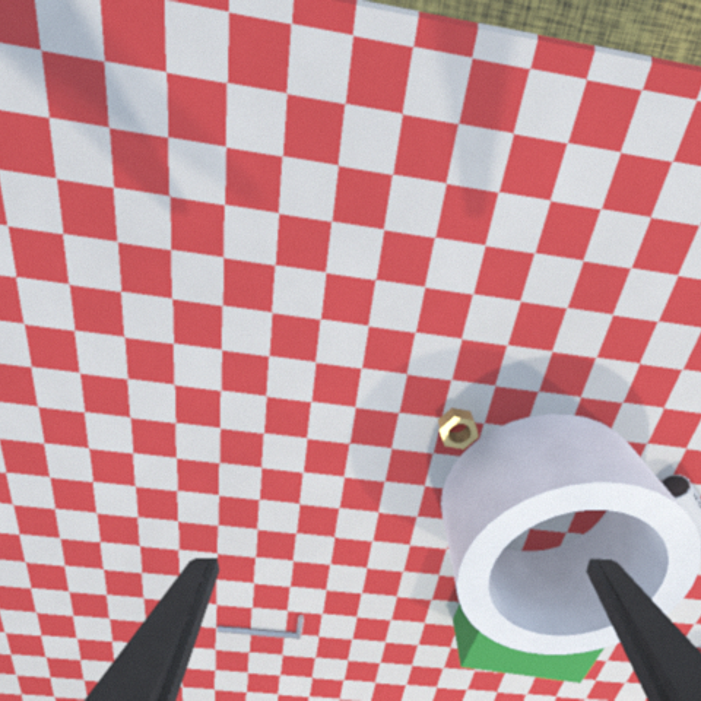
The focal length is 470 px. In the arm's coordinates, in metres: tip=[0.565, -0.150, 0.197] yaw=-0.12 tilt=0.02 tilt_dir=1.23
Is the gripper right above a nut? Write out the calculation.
Nut: at (460, 435)
Going straight down, the gripper lands at: (388, 376)
Error right in the image: about 0.035 m
Error up in the image: about -0.030 m
Image right, in the arm's axes = (cos(yaw), sin(yaw)) = (cos(-0.12), sin(-0.12)) = (0.993, -0.120)
Image up, in the arm's axes = (-sin(yaw), cos(yaw)) = (0.120, 0.993)
Move = error right * image right + error up * image up = 0.035 * (0.993, -0.120) + (-0.030) * (0.120, 0.993) = (0.031, -0.034) m
New position = tip + move = (0.565, -0.150) + (0.031, -0.034) = (0.596, -0.184) m
Distance to move = sqrt(0.031^2 + (-0.034)^2) = 0.046 m
Lined up (within 0.02 m)? 0.046 >= 0.02, so no
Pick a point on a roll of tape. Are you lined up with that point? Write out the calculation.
Roll of tape: at (554, 580)
Going straight down, the gripper lands at: (388, 376)
Error right in the image: about 0.088 m
Error up in the image: about -0.108 m
Image right, in the arm's axes = (cos(yaw), sin(yaw)) = (cos(-0.12), sin(-0.12)) = (0.993, -0.120)
Image up, in the arm's axes = (-sin(yaw), cos(yaw)) = (0.120, 0.993)
Move = error right * image right + error up * image up = 0.088 * (0.993, -0.120) + (-0.108) * (0.120, 0.993) = (0.074, -0.118) m
New position = tip + move = (0.565, -0.150) + (0.074, -0.118) = (0.639, -0.268) m
Distance to move = sqrt(0.074^2 + (-0.118)^2) = 0.139 m
Lined up (within 0.02 m)? 0.139 >= 0.02, so no
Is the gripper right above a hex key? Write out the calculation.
Hex key: at (266, 631)
Going straight down, the gripper lands at: (388, 376)
Error right in the image: about -0.068 m
Error up in the image: about -0.173 m
Image right, in the arm's axes = (cos(yaw), sin(yaw)) = (cos(-0.12), sin(-0.12)) = (0.993, -0.120)
Image up, in the arm's axes = (-sin(yaw), cos(yaw)) = (0.120, 0.993)
Move = error right * image right + error up * image up = -0.068 * (0.993, -0.120) + (-0.173) * (0.120, 0.993) = (-0.088, -0.164) m
New position = tip + move = (0.565, -0.150) + (-0.088, -0.164) = (0.477, -0.314) m
Distance to move = sqrt((-0.088)^2 + (-0.164)^2) = 0.186 m
Lined up (within 0.02 m)? 0.186 >= 0.02, so no
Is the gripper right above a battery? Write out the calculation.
Battery: at (697, 513)
Going straight down, the gripper lands at: (388, 376)
Error right in the image: about 0.153 m
Error up in the image: about -0.067 m
Image right, in the arm's axes = (cos(yaw), sin(yaw)) = (cos(-0.12), sin(-0.12)) = (0.993, -0.120)
Image up, in the arm's axes = (-sin(yaw), cos(yaw)) = (0.120, 0.993)
Move = error right * image right + error up * image up = 0.153 * (0.993, -0.120) + (-0.067) * (0.120, 0.993) = (0.144, -0.085) m
New position = tip + move = (0.565, -0.150) + (0.144, -0.085) = (0.709, -0.235) m
Distance to move = sqrt(0.144^2 + (-0.085)^2) = 0.167 m
Lined up (within 0.02 m)? 0.167 >= 0.02, so no
